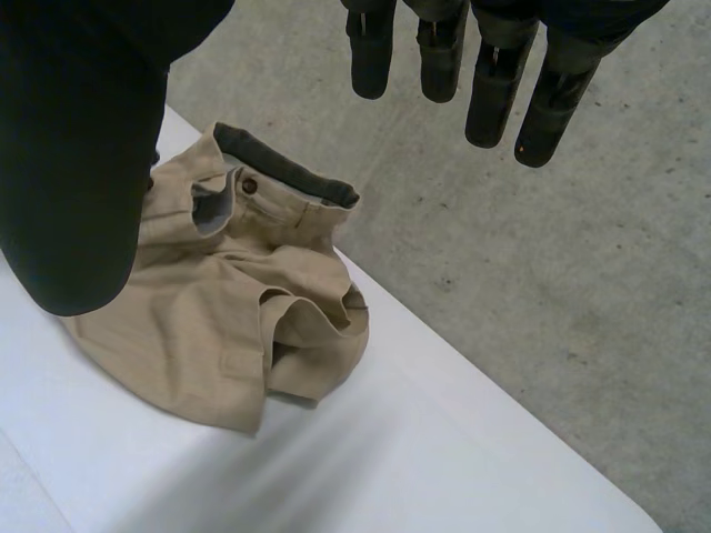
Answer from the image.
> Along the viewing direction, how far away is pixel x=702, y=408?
55.6 centimeters
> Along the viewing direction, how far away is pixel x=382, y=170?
70.3 centimeters
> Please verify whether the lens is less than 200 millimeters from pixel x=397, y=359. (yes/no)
No
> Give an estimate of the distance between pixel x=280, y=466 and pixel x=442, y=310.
41.3 centimeters
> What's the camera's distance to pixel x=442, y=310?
69.1 centimeters
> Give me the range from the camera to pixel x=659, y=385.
57.3 centimeters
